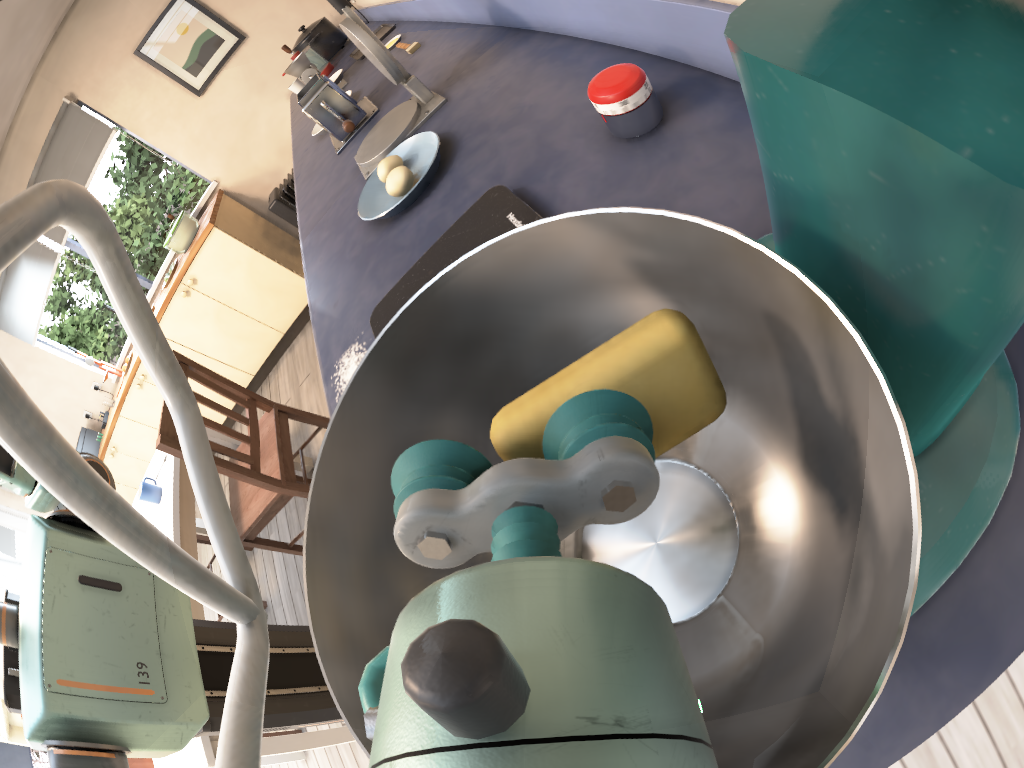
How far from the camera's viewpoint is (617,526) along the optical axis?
24.2 cm

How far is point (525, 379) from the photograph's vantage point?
8.99 inches

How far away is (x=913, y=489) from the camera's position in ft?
0.209

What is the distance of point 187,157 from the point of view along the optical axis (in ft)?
6.408

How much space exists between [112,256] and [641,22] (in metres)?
0.545

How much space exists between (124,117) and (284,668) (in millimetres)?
2822

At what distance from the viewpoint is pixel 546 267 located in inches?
6.76

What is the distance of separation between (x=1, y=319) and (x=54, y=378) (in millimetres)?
686

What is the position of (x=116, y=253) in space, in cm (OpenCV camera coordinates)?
(-8.5, -2.8, 6.9)

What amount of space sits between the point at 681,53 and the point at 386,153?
511mm

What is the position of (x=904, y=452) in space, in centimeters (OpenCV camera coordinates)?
(7.9, 1.4, 6.7)

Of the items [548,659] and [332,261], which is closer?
[548,659]

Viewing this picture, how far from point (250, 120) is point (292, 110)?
25.32 inches

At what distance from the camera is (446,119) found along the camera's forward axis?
64.4 cm

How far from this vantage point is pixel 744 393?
187mm

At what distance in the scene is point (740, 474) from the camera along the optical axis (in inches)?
7.82

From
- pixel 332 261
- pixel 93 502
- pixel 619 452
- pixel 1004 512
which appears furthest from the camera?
pixel 332 261

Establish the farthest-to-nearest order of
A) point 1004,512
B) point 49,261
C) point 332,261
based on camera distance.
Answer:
point 49,261 → point 332,261 → point 1004,512

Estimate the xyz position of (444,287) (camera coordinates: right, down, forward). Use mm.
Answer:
(-26, -38, 174)

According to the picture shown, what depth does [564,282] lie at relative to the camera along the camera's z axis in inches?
7.10

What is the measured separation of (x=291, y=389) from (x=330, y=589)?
2656mm

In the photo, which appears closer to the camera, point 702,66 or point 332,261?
point 702,66

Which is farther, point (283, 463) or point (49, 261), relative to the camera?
point (49, 261)
